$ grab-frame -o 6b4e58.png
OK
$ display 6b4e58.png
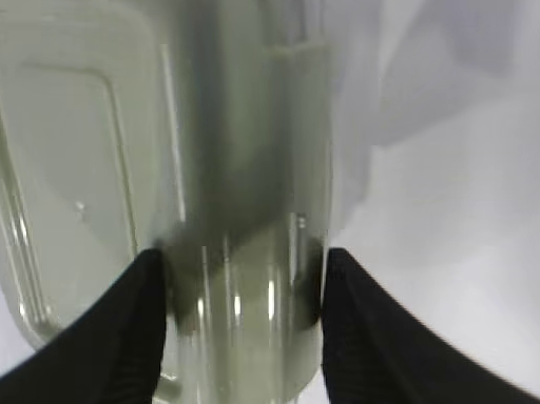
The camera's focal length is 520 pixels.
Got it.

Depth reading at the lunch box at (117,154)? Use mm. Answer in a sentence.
The range from the camera to the lunch box at (117,154) is 114 millimeters.
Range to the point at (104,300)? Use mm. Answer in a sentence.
The point at (104,300) has a depth from the camera of 93 millimeters.
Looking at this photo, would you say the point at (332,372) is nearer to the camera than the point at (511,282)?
yes
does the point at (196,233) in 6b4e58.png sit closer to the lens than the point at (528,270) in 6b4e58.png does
yes
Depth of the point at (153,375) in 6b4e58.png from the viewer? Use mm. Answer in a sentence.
The distance between the camera and the point at (153,375) in 6b4e58.png comes out to 105 millimeters.
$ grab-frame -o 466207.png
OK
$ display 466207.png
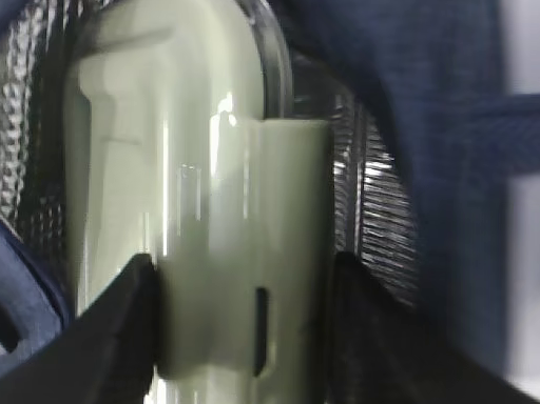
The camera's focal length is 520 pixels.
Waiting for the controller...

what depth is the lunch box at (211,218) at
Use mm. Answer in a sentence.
The lunch box at (211,218) is at a depth of 95 millimeters.
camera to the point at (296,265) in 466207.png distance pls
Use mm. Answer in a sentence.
The estimated depth of the point at (296,265) in 466207.png from the camera is 96 millimeters.
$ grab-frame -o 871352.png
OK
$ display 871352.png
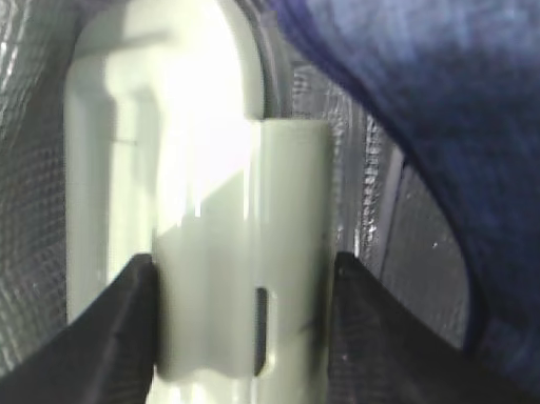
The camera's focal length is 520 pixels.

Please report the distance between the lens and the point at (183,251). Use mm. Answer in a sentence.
The camera is separated from the point at (183,251) by 97 millimeters.
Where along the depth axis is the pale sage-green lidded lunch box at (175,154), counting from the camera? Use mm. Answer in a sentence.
The pale sage-green lidded lunch box at (175,154) is at a depth of 95 millimeters.
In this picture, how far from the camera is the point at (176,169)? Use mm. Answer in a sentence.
The camera is separated from the point at (176,169) by 95 millimeters.
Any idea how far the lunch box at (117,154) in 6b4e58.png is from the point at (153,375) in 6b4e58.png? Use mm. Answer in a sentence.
The actual distance between the lunch box at (117,154) in 6b4e58.png and the point at (153,375) in 6b4e58.png is close to 47 millimeters.
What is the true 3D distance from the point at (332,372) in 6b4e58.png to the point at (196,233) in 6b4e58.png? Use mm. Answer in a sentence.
A string stretched from the point at (332,372) in 6b4e58.png to the point at (196,233) in 6b4e58.png would measure 40 millimeters.
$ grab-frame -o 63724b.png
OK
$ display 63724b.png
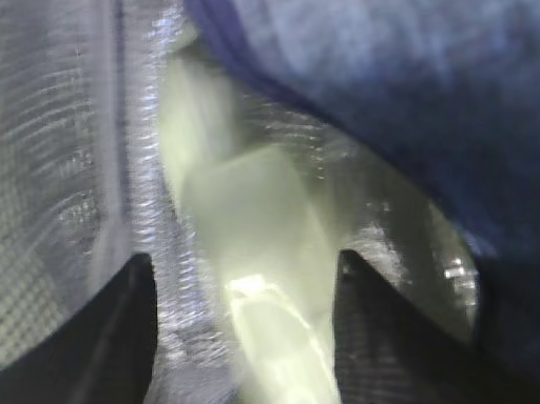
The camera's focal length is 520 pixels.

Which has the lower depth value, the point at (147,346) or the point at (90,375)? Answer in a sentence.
Depth-wise, of the point at (147,346) and the point at (90,375), the nearer is the point at (90,375).
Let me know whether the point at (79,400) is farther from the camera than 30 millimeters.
yes
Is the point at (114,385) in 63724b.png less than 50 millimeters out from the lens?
no
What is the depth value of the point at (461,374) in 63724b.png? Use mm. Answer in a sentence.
Along the camera's viewing axis, the point at (461,374) in 63724b.png is 74 millimeters out.
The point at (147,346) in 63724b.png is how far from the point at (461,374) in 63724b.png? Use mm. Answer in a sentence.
The distance from the point at (461,374) in 63724b.png to the point at (147,346) in 63724b.png is 61 millimeters.
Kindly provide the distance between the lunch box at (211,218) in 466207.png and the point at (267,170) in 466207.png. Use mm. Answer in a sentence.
The distance from the lunch box at (211,218) in 466207.png to the point at (267,170) in 466207.png is 14 millimeters.
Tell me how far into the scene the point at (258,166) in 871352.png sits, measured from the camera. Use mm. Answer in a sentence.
The distance from the camera to the point at (258,166) in 871352.png is 90 millimeters.
